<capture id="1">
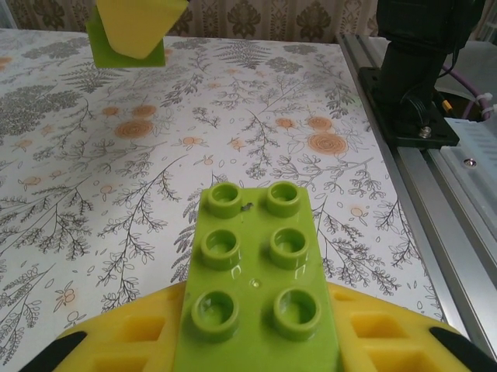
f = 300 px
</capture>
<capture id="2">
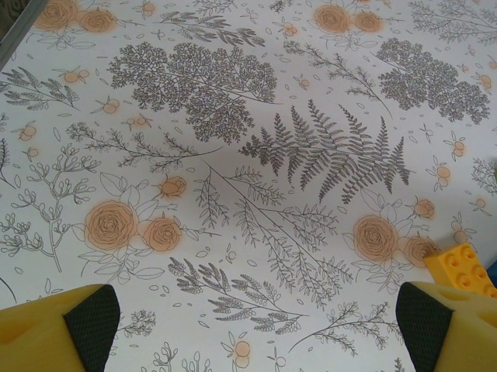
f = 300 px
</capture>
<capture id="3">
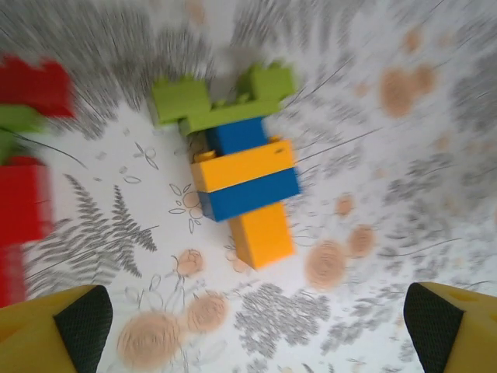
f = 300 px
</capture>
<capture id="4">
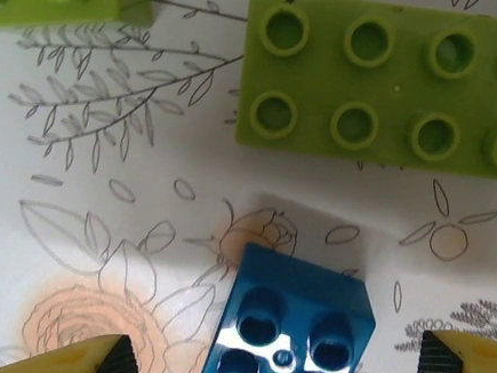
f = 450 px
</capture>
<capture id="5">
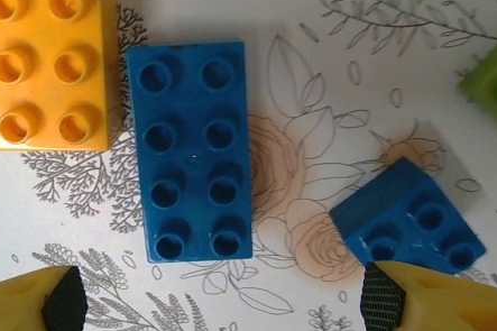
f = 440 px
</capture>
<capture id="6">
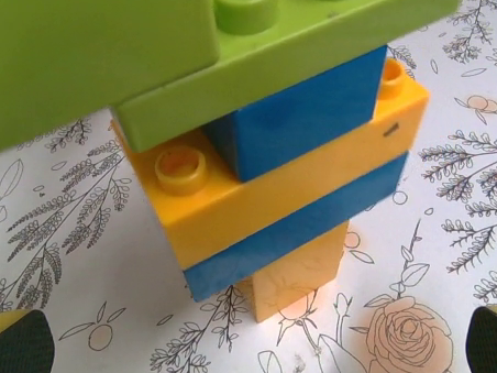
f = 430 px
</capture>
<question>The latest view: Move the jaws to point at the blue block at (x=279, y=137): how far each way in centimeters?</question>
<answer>Right by 0.3 centimetres and up by 4.5 centimetres.</answer>
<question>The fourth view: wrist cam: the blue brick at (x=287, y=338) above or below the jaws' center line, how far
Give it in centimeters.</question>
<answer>Up by 0.2 centimetres.</answer>
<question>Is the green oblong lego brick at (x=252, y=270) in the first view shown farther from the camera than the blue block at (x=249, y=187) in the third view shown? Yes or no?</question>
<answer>No.</answer>
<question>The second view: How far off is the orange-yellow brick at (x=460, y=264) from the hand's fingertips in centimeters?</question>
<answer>~21.8 centimetres.</answer>
